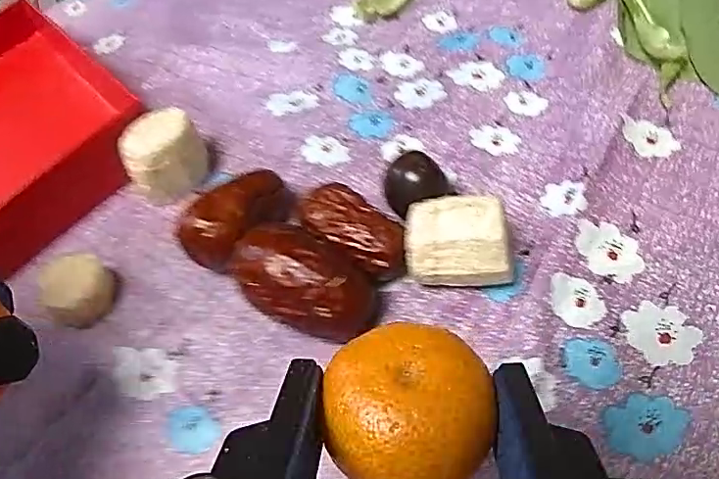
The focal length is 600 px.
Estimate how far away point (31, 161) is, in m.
0.288
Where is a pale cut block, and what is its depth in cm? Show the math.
Location: (456, 237)
Endpoints: (406, 241), (509, 241)
Size in pixels = 509 − 406 = 103 px
Real size ≈ 3.3 cm
Distance from the camera = focal length × real size ÷ size in pixels = 600 × 3.3 ÷ 103 = 19.2 cm
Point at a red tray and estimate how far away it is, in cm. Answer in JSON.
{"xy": [5, 126], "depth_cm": 31.4}
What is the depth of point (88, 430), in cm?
18.3
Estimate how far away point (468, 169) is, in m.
0.240
